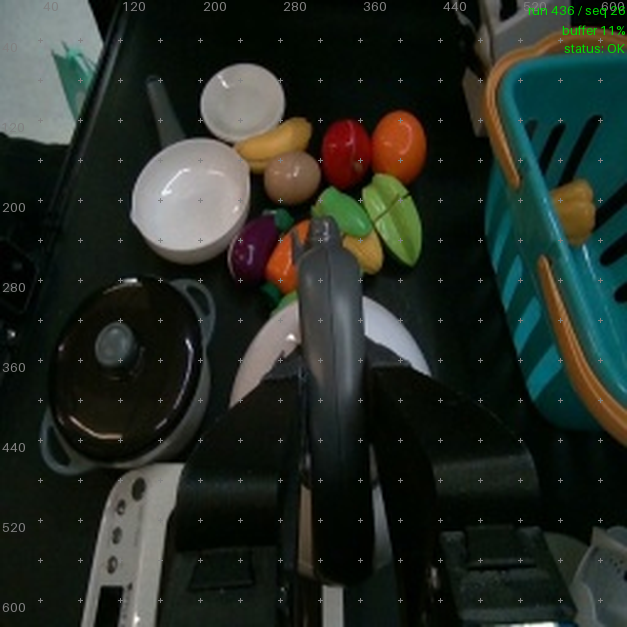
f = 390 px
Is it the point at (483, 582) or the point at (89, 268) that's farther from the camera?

point at (89, 268)

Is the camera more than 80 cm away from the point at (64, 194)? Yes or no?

no

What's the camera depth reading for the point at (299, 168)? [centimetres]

38.6

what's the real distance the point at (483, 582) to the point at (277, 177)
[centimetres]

35.2

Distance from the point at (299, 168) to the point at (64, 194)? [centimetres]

25.2

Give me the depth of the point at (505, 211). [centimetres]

32.9

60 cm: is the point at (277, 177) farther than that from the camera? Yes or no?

no

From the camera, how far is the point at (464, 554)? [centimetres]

6.9

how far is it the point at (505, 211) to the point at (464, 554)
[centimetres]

31.0

